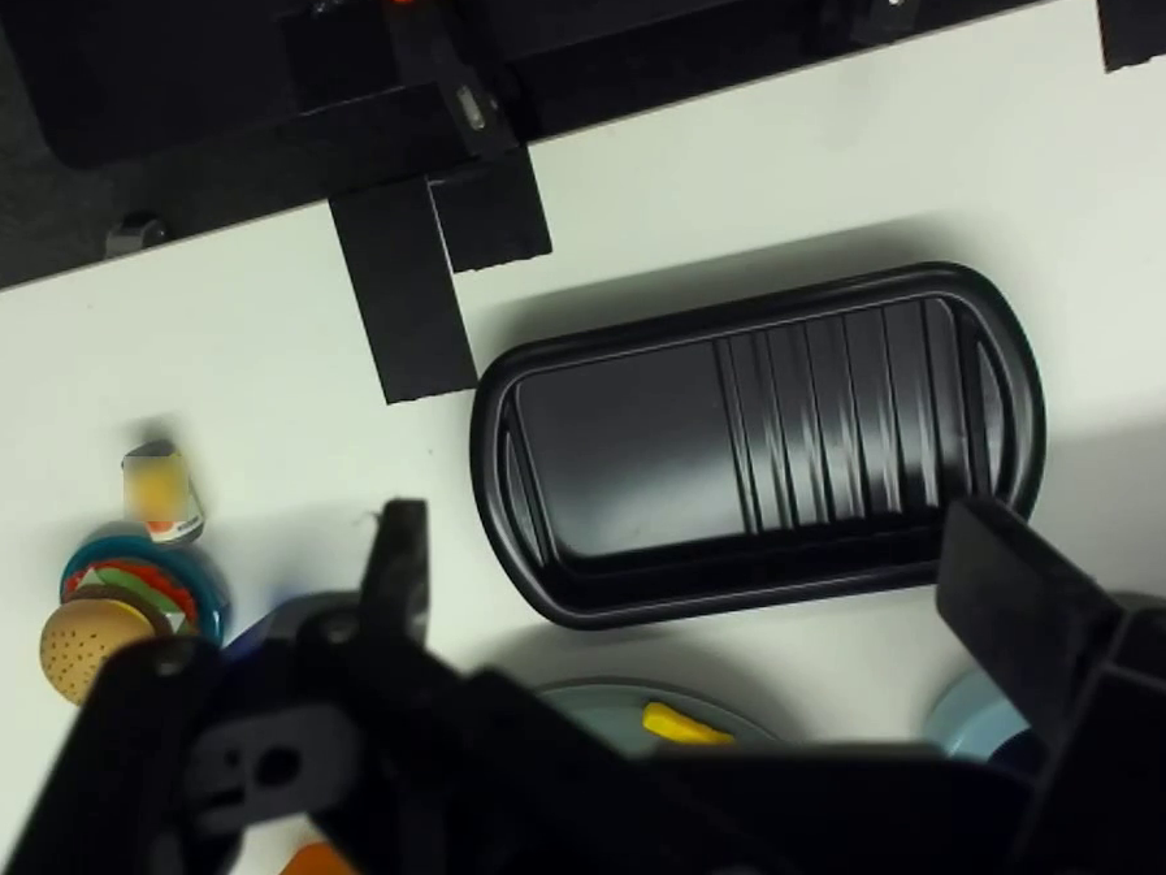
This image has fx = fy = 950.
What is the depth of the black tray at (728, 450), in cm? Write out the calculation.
Actual size ≈ 26.3 cm
Edges: (480, 512), (1042, 400)
Size in the image = √((1042 − 480)² + (512 − 400)²) = 573 px
Distance from the camera = focal length × actual size / size in the image = 950 × 26.3 / 573 = 43.6 cm
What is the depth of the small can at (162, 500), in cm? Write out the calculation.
Actual size ≈ 5.7 cm
Edges: (143, 444), (178, 544)
Size in the image = √((178 − 143)² + (544 − 444)²) = 106 px
Distance from the camera = focal length × actual size / size in the image = 950 × 5.7 / 106 = 51.1 cm
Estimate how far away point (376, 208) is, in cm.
46.7
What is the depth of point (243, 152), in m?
1.277
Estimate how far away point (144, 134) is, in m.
0.461
